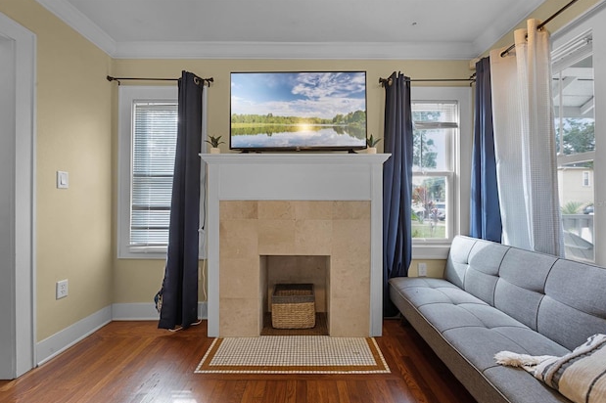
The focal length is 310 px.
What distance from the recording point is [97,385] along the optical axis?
1.84 metres

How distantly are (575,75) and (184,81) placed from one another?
2867mm

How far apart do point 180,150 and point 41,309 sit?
1510 millimetres

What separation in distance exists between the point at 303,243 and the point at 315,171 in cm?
58

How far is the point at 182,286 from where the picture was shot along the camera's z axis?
8.80 feet

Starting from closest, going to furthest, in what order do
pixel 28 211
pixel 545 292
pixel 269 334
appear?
pixel 545 292 → pixel 28 211 → pixel 269 334

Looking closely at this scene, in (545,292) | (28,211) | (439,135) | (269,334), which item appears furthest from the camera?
(439,135)

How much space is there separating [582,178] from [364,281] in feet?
5.12

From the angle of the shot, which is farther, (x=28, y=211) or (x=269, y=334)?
(x=269, y=334)

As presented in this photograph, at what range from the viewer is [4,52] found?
193 cm

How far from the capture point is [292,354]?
7.10 ft

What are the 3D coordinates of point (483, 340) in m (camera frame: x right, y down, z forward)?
(0.89, 0.69, 1.50)

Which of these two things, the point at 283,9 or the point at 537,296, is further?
the point at 283,9

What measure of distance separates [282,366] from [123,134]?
2.45 meters

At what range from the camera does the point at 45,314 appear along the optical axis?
2135 millimetres

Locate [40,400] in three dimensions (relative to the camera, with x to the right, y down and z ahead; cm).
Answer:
(-146, 111, 171)

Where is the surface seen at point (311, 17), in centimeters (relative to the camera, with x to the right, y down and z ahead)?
(7, -144, 240)

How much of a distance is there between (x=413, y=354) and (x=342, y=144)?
1746 mm

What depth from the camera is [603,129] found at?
1.68 m

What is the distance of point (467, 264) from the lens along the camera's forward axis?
2437 mm

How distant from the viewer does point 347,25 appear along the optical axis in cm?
252

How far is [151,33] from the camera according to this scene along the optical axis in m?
2.67
